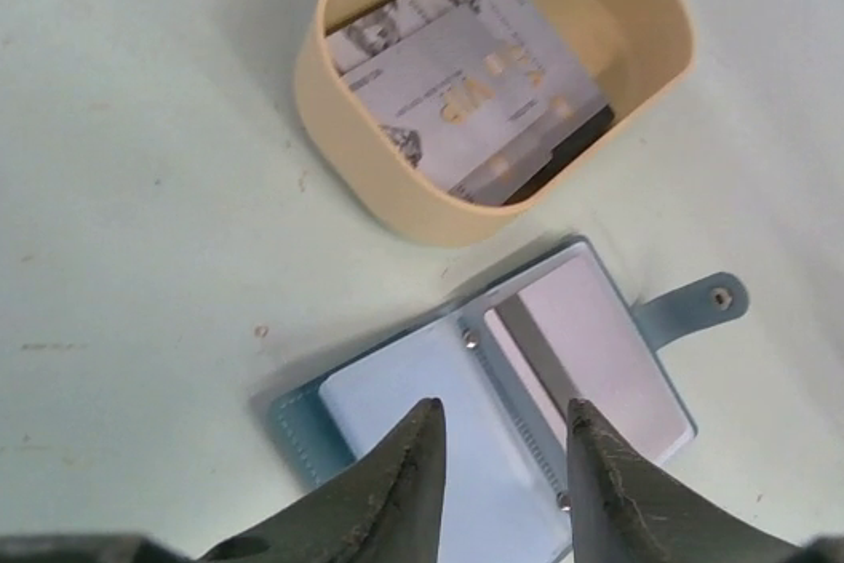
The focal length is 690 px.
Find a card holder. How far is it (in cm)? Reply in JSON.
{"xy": [454, 360], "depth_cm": 25.0}
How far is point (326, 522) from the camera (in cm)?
8.3
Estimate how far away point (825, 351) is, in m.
0.38
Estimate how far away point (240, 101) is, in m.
0.24
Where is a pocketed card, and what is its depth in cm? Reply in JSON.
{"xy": [449, 101], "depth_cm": 26.1}
